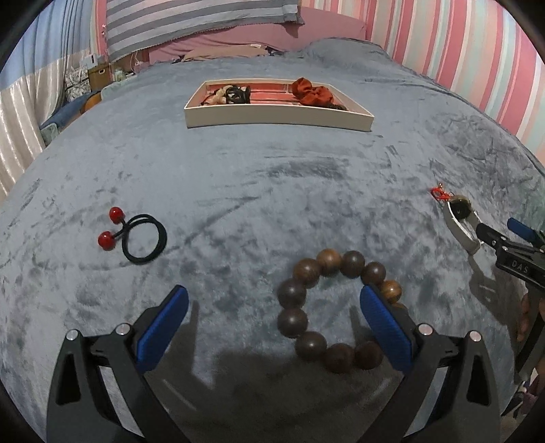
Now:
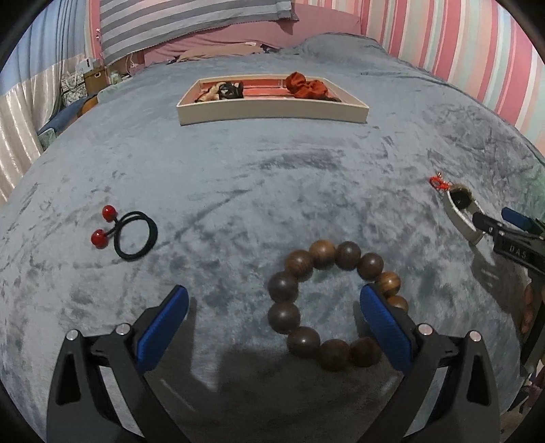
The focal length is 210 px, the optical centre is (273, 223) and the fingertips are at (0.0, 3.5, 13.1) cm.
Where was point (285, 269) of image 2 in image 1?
[293, 277]
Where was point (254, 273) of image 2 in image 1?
[263, 279]
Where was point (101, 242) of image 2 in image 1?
[108, 244]
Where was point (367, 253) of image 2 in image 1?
[371, 262]
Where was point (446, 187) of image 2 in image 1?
[446, 197]
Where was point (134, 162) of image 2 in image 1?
[140, 163]
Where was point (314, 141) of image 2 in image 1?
[320, 149]
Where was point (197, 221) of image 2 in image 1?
[206, 227]
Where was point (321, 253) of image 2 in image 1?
[328, 261]
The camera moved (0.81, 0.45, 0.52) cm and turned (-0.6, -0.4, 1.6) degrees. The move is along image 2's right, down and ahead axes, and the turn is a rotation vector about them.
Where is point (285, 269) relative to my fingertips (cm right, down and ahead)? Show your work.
Same point in image 1: (293, 277)
Lens distortion: small
Without the rotation = (293, 277) rotated by (0.6, 0.4, -1.6) degrees = (296, 274)
Shift in x = 296 - 285 = 11 px
Pixels from centre = 296 - 273 = 23 px
Depth = (focal length × move right - pixels from centre × move ahead) / shift = (210 × 0.81 - 23 × 0.52) / 11 = (170.1 - 11.96) / 11 = 158.14 / 11 = 14.4 cm
Right of the camera = (x - centre x) × depth / focal length = (285 - 273) × 14.4 / 210 = 0.8 cm
Down from the camera = (y - centre y) × depth / focal length = (269 - 223) × 14.4 / 210 = 3.2 cm
From the fingertips = (right, down, depth) - fingertips = (0.8, 3.2, 14.4) - (0.0, 3.5, 13.1) = (0.8, -0.3, 1.3) cm
Is that point where the fingertips would close? maybe
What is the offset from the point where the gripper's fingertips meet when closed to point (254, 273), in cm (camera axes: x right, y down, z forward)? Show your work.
Same point in image 1: (263, 279)
Lens distortion: small
Without the rotation = (263, 279) rotated by (0.6, 0.4, -1.6) degrees = (266, 277)
Shift in x = 266 - 254 = 12 px
Pixels from centre = 266 - 273 = -7 px
Depth = (focal length × move right - pixels from centre × move ahead) / shift = (210 × 0.81 - (-7) × 0.52) / 12 = (170.1 - (-3.64)) / 12 = 173.74 / 12 = 14.5 cm
Right of the camera = (x - centre x) × depth / focal length = (254 - 273) × 14.5 / 210 = -1.3 cm
Down from the camera = (y - centre y) × depth / focal length = (273 - 223) × 14.5 / 210 = 3.5 cm
From the fingertips = (right, down, depth) - fingertips = (-1.3, 3.5, 14.5) - (0.0, 3.5, 13.1) = (-1.3, 0.0, 1.4) cm
Is that point where the fingertips would close? maybe
